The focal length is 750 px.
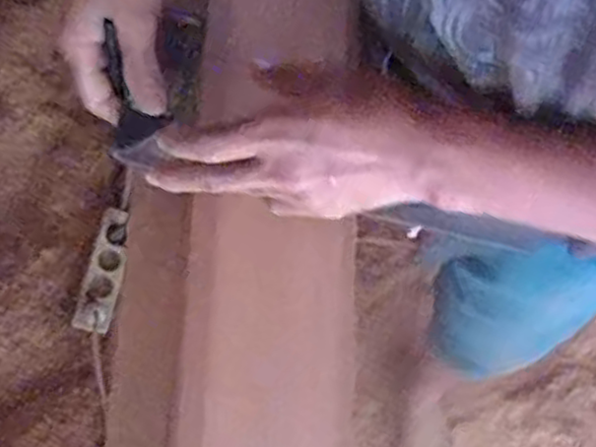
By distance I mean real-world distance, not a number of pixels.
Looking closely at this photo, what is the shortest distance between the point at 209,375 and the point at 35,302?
743mm

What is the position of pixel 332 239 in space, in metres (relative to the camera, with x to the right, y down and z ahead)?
(0.023, 0.011, 0.514)

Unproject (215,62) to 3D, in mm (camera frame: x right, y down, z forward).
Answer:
(-59, -115, 535)

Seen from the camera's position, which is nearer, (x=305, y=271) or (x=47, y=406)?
(x=305, y=271)

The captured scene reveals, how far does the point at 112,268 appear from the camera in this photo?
113.7 cm

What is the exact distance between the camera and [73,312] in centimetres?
114.4

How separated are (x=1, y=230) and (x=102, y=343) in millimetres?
243

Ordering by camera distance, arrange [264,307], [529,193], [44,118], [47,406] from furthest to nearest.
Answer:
[44,118] > [47,406] > [264,307] > [529,193]

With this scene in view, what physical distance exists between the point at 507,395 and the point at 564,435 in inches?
4.22

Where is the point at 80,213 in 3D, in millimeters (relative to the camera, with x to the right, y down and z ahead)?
(-346, -16, 1192)

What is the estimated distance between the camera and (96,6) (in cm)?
47.3

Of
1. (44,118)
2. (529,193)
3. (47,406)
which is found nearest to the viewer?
(529,193)

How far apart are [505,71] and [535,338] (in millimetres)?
481

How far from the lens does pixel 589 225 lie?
38.1 centimetres

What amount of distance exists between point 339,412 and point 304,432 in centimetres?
2.6

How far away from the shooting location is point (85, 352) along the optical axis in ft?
3.712

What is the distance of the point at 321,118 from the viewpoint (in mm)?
415

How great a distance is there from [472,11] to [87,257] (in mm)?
937

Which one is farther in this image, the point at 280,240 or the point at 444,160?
the point at 280,240

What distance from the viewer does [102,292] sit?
1.143 meters

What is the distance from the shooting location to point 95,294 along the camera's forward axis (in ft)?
3.738

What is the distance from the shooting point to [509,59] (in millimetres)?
356
